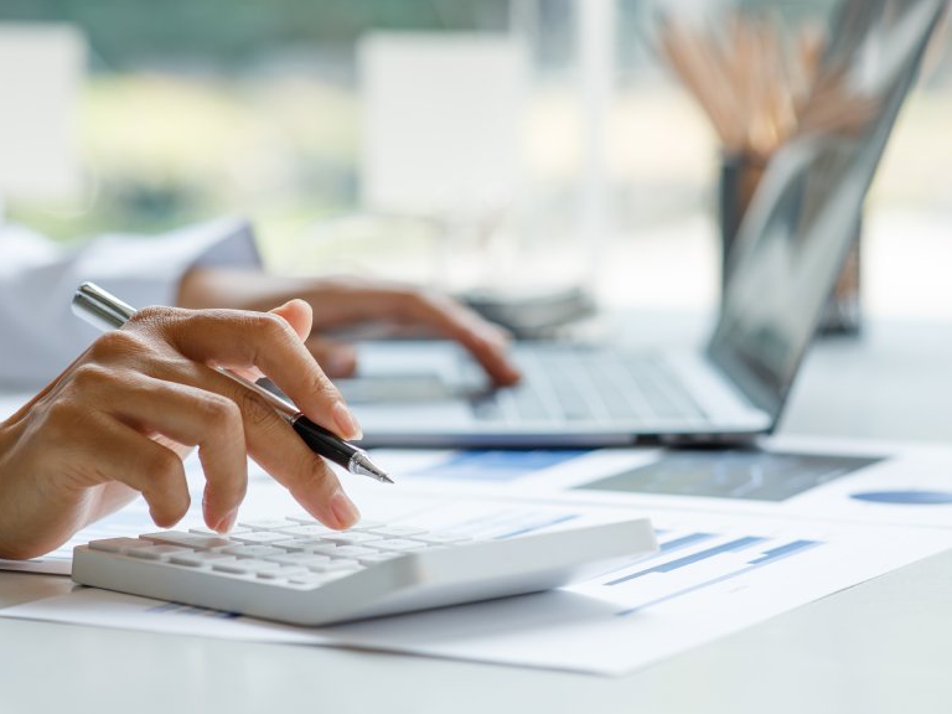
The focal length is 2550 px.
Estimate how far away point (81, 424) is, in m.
0.732
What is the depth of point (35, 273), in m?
1.208
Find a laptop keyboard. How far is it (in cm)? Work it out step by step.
Location: (590, 391)
Edges: (474, 403), (688, 391)
Span in pixels = √((688 − 474)² + (403 − 391)²) = 214 px
Real span ≈ 9.0 cm
Depth = focal length × real span ÷ span in pixels = 2550 × 9.0 ÷ 214 = 107.2 cm
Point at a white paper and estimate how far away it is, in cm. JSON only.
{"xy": [575, 616], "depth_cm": 68.9}
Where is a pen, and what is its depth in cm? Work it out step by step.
Location: (306, 430)
Edges: (77, 293), (392, 480)
Span in pixels = √((392 − 77)² + (480 − 293)²) = 366 px
Real span ≈ 10.9 cm
Depth = focal length × real span ÷ span in pixels = 2550 × 10.9 ÷ 366 = 75.9 cm
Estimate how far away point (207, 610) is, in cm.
69.9
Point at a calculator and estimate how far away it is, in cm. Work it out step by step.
Location: (347, 567)
Edges: (71, 575), (656, 549)
Span in pixels = √((656 − 71)² + (575 − 549)²) = 586 px
Real span ≈ 15.9 cm
Depth = focal length × real span ÷ span in pixels = 2550 × 15.9 ÷ 586 = 69.2 cm
